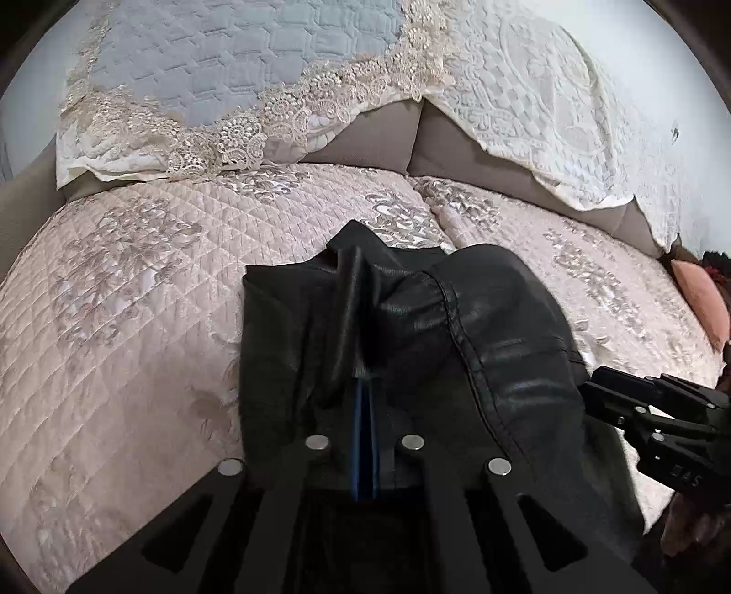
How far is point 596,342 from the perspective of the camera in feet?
0.758

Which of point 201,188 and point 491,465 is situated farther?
point 201,188

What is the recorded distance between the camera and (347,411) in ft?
0.315

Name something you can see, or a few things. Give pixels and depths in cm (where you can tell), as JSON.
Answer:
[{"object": "salmon cushion", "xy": [706, 302]}, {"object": "lace-trimmed grey-blue throw", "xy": [229, 69]}, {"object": "cream embossed throw", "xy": [548, 114], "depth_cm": 36.6}, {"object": "black leather-look garment", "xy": [411, 320], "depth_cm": 12.4}]

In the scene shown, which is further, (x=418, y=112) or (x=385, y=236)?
(x=418, y=112)

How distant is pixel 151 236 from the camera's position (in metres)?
0.225

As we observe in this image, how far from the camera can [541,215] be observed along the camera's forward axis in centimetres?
46.6

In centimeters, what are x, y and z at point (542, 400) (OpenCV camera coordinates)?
(8.2, 4.0, 10.2)

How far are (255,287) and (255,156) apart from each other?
29.7 cm

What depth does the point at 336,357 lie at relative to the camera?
115 millimetres

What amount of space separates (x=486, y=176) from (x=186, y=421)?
1.892ft

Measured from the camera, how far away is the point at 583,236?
465mm

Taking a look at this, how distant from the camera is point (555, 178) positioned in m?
0.432

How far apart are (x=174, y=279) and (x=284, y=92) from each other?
0.311 metres

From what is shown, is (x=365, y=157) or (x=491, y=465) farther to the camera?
(x=365, y=157)

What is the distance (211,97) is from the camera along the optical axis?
0.277m

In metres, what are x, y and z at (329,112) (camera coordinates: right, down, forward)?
(-0.046, -0.292, 0.334)

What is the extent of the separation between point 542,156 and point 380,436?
0.594 metres
